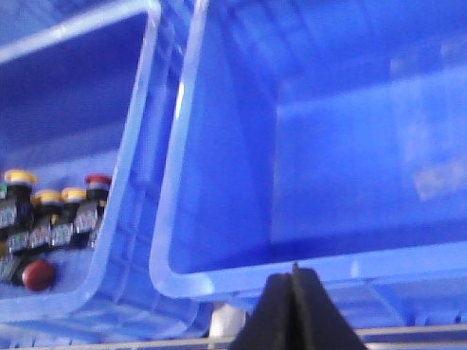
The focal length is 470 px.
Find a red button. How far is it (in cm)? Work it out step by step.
Pixel: (37, 275)
Edge pixels: (27, 265), (48, 286)
Apparent size = sqrt((48 - 27)^2 + (286 - 265)^2) = 30 px
True size ≈ 3.5 cm
Distance = focal length * true size / apparent size = 470 * 3.5 / 30 = 54.8 cm
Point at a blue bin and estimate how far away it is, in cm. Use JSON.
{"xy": [380, 131], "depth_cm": 50.1}
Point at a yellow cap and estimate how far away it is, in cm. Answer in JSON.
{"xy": [14, 175], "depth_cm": 61.7}
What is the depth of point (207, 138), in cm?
40.6
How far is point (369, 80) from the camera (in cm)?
53.4
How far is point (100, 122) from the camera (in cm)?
67.4
